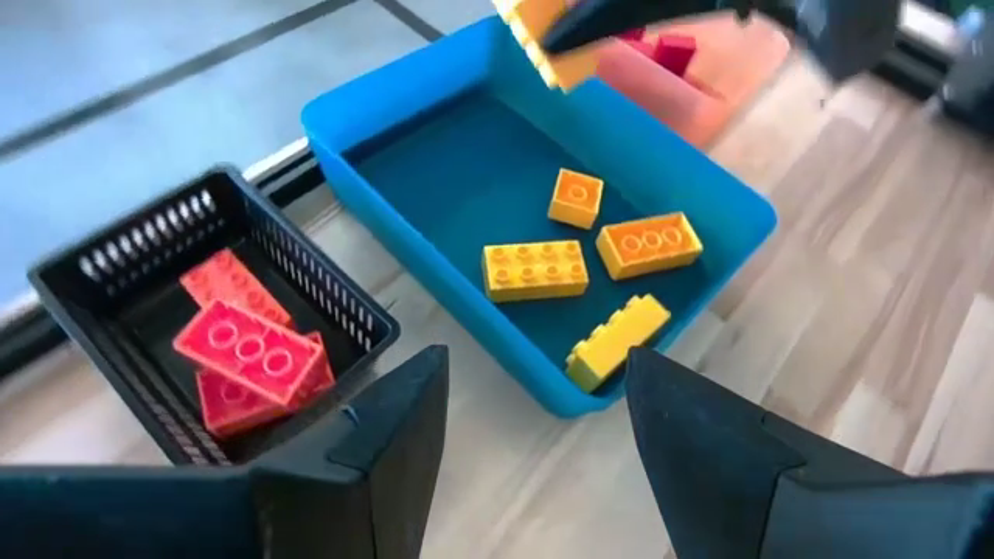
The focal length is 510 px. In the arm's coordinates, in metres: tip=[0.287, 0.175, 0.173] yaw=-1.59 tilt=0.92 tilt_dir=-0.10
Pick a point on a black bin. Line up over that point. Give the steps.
Black bin: at (112, 294)
Where the gripper would land: (484, 507)
Offset right in the picture ≈ -0.214 m
Offset up in the picture ≈ 0.103 m
Picture right, in the arm's axes = (cos(yaw), sin(yaw)) = (cos(-1.59), sin(-1.59)) = (-0.019, -1.000)
Picture up, in the arm's axes = (-sin(yaw), cos(yaw)) = (1.000, -0.019)
Move = offset right * picture right + offset up * picture up = -0.214 * (-0.019, -1.000) + 0.103 * (1.000, -0.019) = (0.107, 0.212) m
New position = tip + move = (0.287, 0.175) + (0.107, 0.212) = (0.394, 0.387) m
Distance to move = sqrt(0.107^2 + 0.212^2) = 0.237 m
Lined up before the move (within 0.02 m)? 0.237 >= 0.02, so no
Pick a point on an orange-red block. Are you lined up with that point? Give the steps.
Orange-red block: at (219, 280)
Where the gripper would land: (484, 507)
Offset right in the picture ≈ -0.158 m
Offset up in the picture ≈ 0.115 m
Picture right, in the arm's axes = (cos(yaw), sin(yaw)) = (cos(-1.59), sin(-1.59)) = (-0.019, -1.000)
Picture up, in the arm's axes = (-sin(yaw), cos(yaw)) = (1.000, -0.019)
Move = offset right * picture right + offset up * picture up = -0.158 * (-0.019, -1.000) + 0.115 * (1.000, -0.019) = (0.118, 0.156) m
New position = tip + move = (0.287, 0.175) + (0.118, 0.156) = (0.405, 0.331) m
Distance to move = sqrt(0.118^2 + 0.156^2) = 0.196 m
Lined up (within 0.02 m)? 0.196 >= 0.02, so no
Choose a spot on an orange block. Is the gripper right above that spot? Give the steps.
Orange block: at (646, 246)
Where the gripper would land: (484, 507)
Offset right in the picture ≈ 0.104 m
Offset up in the picture ≈ 0.159 m
Picture right, in the arm's axes = (cos(yaw), sin(yaw)) = (cos(-1.59), sin(-1.59)) = (-0.019, -1.000)
Picture up, in the arm's axes = (-sin(yaw), cos(yaw)) = (1.000, -0.019)
Move = offset right * picture right + offset up * picture up = 0.104 * (-0.019, -1.000) + 0.159 * (1.000, -0.019) = (0.157, -0.107) m
New position = tip + move = (0.287, 0.175) + (0.157, -0.107) = (0.444, 0.068) m
Distance to move = sqrt(0.157^2 + (-0.107)^2) = 0.190 m
Lined up (within 0.02 m)? 0.190 >= 0.02, so no
